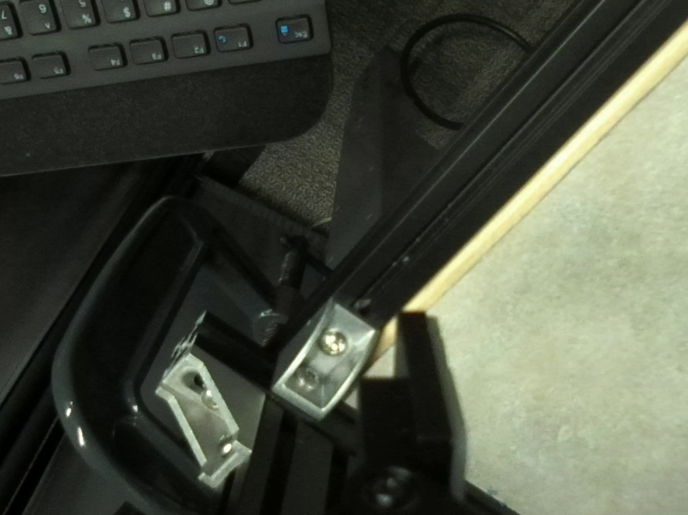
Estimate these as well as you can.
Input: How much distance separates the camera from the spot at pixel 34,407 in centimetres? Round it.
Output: 68 cm.
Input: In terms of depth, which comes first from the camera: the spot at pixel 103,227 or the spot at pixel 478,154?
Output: The spot at pixel 478,154.
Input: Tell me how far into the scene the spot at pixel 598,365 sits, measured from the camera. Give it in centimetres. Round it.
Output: 26 cm.
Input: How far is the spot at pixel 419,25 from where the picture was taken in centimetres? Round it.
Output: 109 cm.
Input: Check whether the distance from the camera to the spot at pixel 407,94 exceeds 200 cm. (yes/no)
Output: No.
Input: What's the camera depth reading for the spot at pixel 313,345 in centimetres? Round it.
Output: 26 cm.
